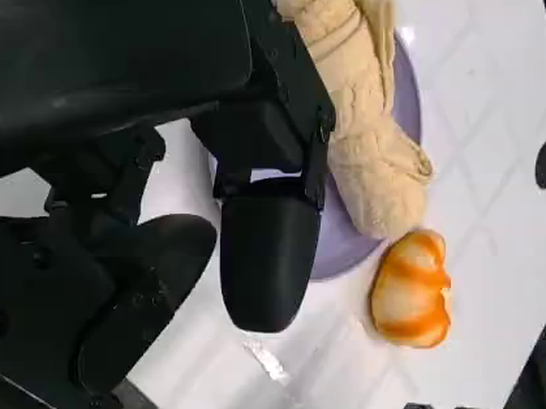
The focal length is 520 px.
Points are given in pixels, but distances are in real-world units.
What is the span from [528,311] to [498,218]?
16.2 centimetres

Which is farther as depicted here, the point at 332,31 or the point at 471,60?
the point at 471,60

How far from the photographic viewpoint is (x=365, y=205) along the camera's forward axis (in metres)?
0.359

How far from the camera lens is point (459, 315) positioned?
1.766 feet

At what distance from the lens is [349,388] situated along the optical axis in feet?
1.444

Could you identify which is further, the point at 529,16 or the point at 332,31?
the point at 529,16

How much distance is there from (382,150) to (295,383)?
0.193 metres

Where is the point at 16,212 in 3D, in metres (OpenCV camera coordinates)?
(-0.129, 0.004, 0.254)

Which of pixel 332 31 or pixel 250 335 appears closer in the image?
pixel 332 31

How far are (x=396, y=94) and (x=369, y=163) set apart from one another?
0.307ft

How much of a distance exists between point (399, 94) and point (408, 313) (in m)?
0.177

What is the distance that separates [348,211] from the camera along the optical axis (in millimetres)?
381

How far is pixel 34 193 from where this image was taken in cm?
25.8

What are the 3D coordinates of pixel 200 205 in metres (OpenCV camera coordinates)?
(-0.045, 0.001, 0.319)

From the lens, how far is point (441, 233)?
0.495 meters

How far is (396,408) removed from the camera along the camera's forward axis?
49.0 cm

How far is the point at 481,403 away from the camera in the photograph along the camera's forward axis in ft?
1.962

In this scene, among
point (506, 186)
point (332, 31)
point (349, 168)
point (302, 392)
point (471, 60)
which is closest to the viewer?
point (332, 31)

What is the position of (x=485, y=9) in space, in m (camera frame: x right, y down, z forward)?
(0.200, -0.184, 0.491)

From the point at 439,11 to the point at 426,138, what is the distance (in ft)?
0.360

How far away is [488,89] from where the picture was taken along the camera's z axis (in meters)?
0.512

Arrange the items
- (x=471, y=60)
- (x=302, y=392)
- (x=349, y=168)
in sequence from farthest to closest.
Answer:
(x=471, y=60) → (x=302, y=392) → (x=349, y=168)

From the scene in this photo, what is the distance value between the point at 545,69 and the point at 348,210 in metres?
0.359
